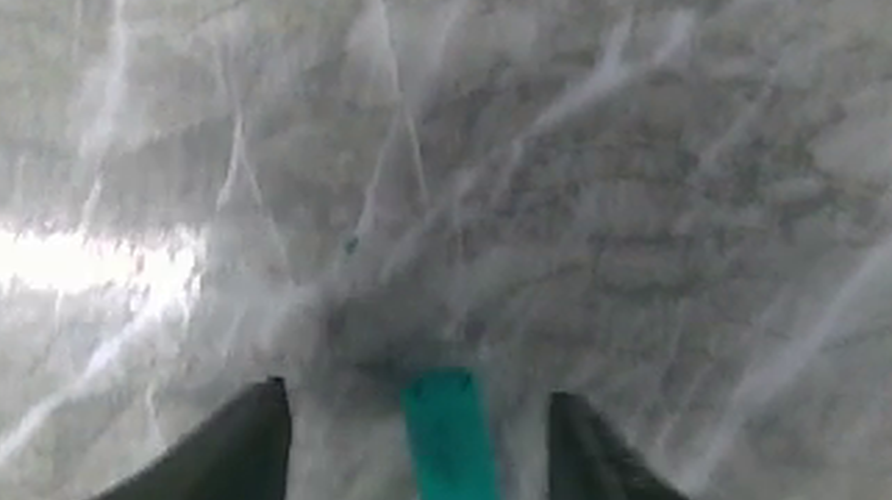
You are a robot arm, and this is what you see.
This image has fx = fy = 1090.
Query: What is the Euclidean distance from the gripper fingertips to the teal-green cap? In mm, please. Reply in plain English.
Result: I estimate 17 millimetres.
